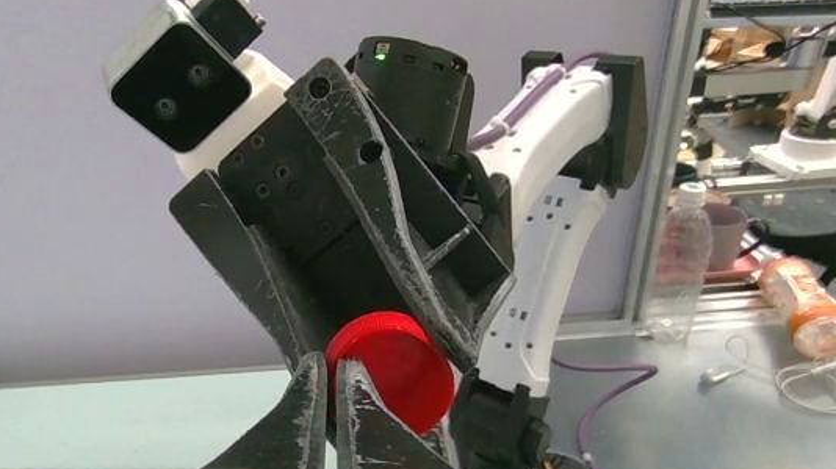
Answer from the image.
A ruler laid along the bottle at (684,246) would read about 21.8 cm.
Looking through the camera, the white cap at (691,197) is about 75.8 cm away.
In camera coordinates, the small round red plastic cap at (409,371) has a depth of 15.0 cm.
